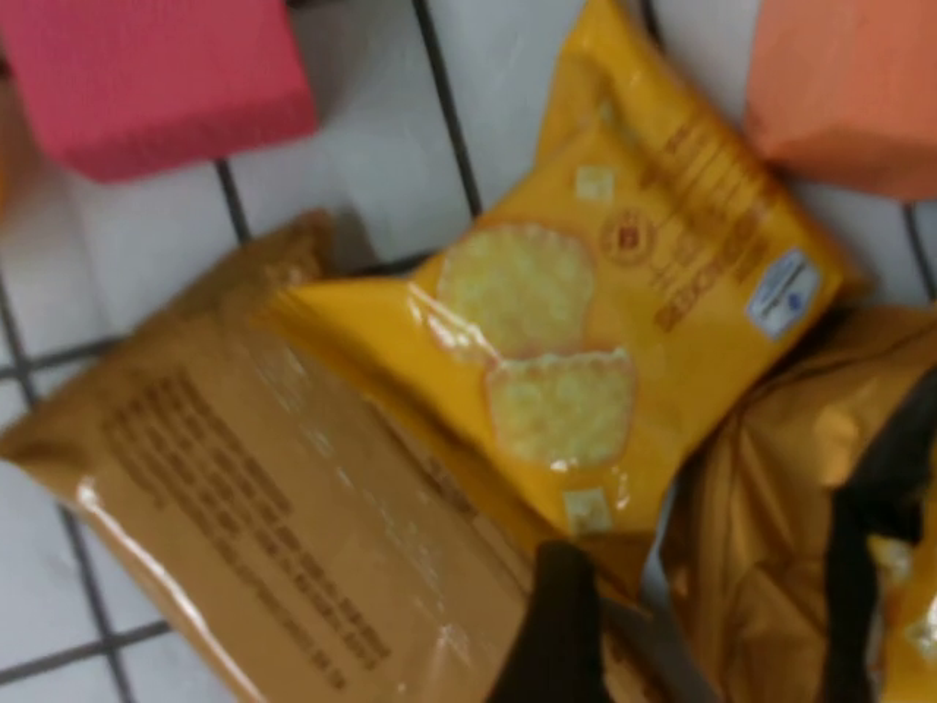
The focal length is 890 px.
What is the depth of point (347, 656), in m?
0.142
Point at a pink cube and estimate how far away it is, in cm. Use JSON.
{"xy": [138, 87], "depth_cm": 11.5}
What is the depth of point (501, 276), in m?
0.127
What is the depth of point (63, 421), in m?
0.136
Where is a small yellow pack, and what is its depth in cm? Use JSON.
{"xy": [571, 347], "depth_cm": 12.8}
